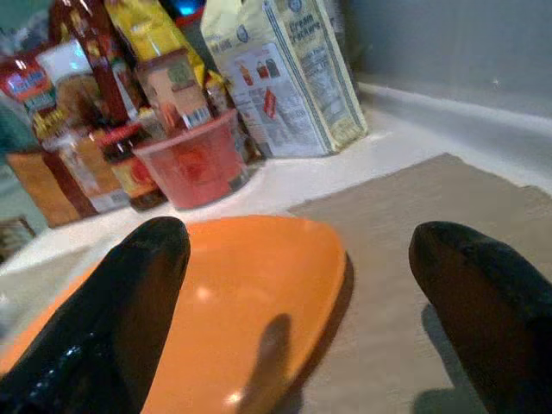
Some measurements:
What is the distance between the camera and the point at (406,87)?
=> Approximately 407 mm
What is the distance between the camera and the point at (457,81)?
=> Approximately 299 mm
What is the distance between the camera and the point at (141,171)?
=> Approximately 444 mm
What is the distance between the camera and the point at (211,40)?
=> Approximately 418 mm
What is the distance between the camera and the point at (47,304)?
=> Approximately 310 mm
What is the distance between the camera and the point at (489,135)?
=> Approximately 261 mm
